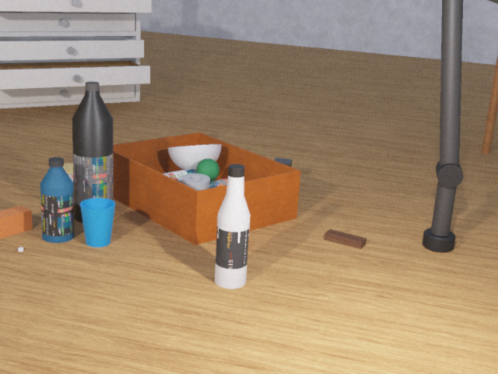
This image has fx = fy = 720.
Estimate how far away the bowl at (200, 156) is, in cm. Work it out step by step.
Actual span ~ 11.5 cm
Edge pixels: (172, 159), (217, 155)
Apparent span = sqrt((217 - 172)**2 + (159 - 155)**2) = 45 px
Distance = focal length * actual span / apparent span = 720 * 11.5 / 45 = 184.0 cm
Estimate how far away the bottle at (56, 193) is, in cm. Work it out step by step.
Actual span ~ 17.9 cm
Edge pixels: (56, 157), (58, 242)
Apparent span = sqrt((58 - 56)**2 + (242 - 157)**2) = 85 px
Distance = focal length * actual span / apparent span = 720 * 17.9 / 85 = 151.6 cm
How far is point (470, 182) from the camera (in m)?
2.076
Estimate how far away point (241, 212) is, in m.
1.307
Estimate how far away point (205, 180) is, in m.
1.675
